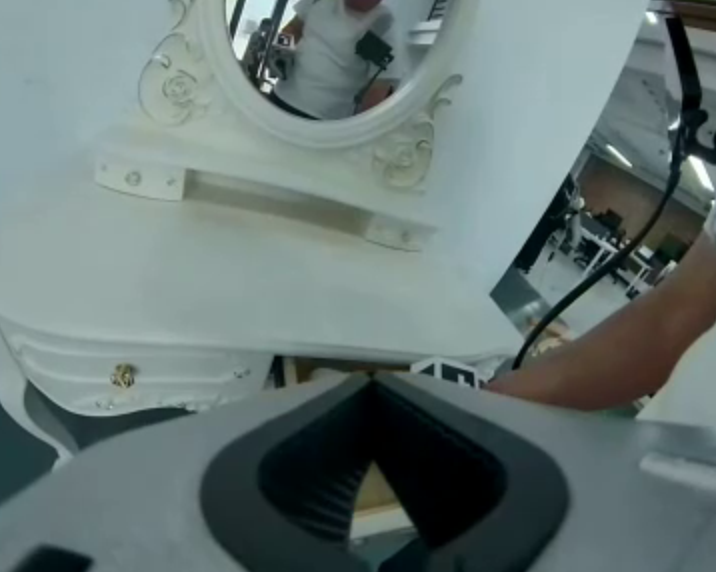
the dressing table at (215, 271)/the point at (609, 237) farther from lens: The point at (609, 237)
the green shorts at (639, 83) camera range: No green shorts in view
